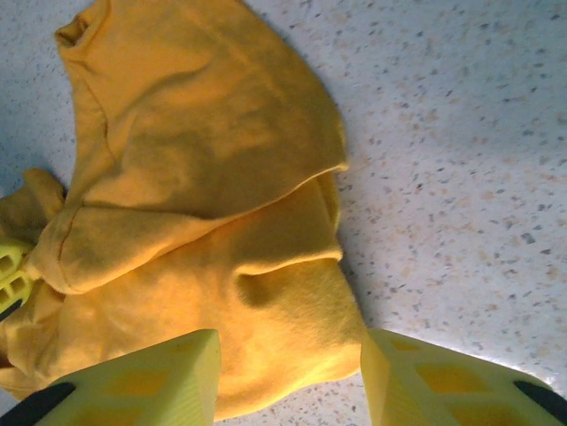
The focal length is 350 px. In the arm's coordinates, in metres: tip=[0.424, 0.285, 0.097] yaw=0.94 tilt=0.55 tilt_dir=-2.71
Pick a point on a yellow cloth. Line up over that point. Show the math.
Yellow cloth: at (193, 222)
Where the gripper would land: (370, 258)
Offset right in the picture: about -0.058 m
Offset up in the picture: about 0.022 m
Picture right, in the arm's axes = (cos(yaw), sin(yaw)) = (cos(0.94), sin(0.94)) = (0.590, 0.808)
Picture up, in the arm's axes = (-sin(yaw), cos(yaw)) = (-0.808, 0.590)
Move = offset right * picture right + offset up * picture up = -0.058 * (0.590, 0.808) + 0.022 * (-0.808, 0.590) = (-0.052, -0.034) m
Target = tip + move = (0.424, 0.285) + (-0.052, -0.034) = (0.372, 0.251) m
Length of the move = sqrt((-0.052)^2 + (-0.034)^2) = 0.062 m
Lined up to begin with (within 0.02 m)? 0.062 >= 0.02, so no
